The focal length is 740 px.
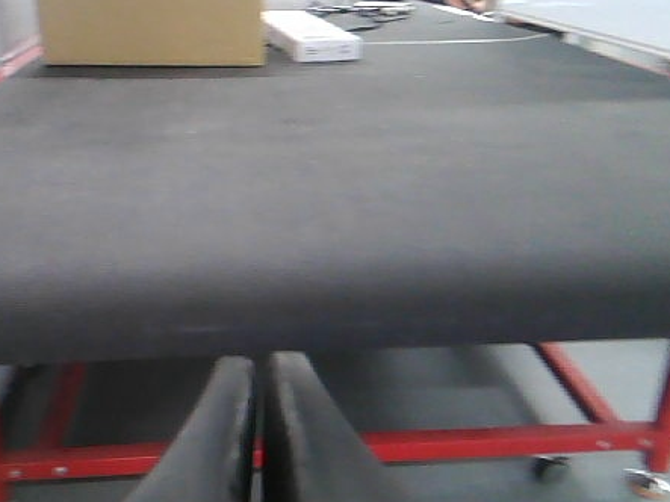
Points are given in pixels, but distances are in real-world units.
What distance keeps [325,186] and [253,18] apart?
80.2 cm

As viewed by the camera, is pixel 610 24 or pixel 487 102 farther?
pixel 610 24

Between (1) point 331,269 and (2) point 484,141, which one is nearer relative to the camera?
(1) point 331,269

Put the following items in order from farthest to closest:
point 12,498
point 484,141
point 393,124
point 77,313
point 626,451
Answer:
point 626,451, point 12,498, point 393,124, point 484,141, point 77,313

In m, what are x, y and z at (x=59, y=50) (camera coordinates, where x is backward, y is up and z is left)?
(-1.494, 0.415, 0.569)

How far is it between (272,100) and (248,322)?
690 millimetres

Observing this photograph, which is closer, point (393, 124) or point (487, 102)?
point (393, 124)

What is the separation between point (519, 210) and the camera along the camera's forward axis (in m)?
0.78

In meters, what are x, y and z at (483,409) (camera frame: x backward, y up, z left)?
(-1.764, -0.358, -0.334)

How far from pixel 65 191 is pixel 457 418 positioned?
46.38 inches

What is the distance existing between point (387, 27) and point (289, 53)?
623mm

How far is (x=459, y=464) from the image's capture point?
162.0 centimetres

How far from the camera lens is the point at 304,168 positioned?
2.929 ft

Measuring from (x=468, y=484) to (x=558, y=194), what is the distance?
35.60 inches

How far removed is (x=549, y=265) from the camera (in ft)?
2.25

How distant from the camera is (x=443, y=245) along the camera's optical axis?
704mm

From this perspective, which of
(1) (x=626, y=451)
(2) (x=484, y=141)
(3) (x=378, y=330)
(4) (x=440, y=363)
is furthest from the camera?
(4) (x=440, y=363)

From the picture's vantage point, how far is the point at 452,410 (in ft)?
5.76

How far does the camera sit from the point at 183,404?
1710 mm

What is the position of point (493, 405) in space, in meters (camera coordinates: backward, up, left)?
(-1.778, -0.353, -0.360)

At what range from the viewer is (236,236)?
703 mm

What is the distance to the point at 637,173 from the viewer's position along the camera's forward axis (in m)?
0.90

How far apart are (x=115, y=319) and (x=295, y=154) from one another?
1.304ft
